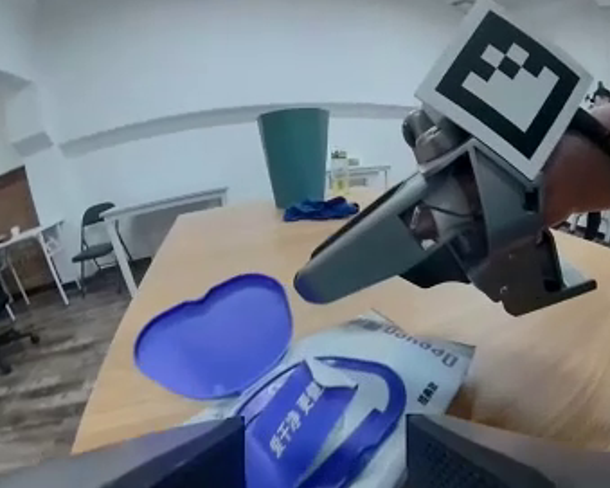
Seen from the camera, the spot at pixel <420, 76> lies at a depth of 3.19 meters.
In the comparison between the spot at pixel <80, 352> and the pack seen at <324, 438>, the closer to the camera is the pack seen at <324, 438>.
The straight-line distance between the spot at pixel <420, 76> and the pack seen at <324, 438> is 4.14 meters.
The camera's distance to the spot at pixel <85, 222> comes out to 2.41 meters.
A straight line from the spot at pixel <209, 371> to the spot at pixel <234, 139> would be 3.03 meters long.
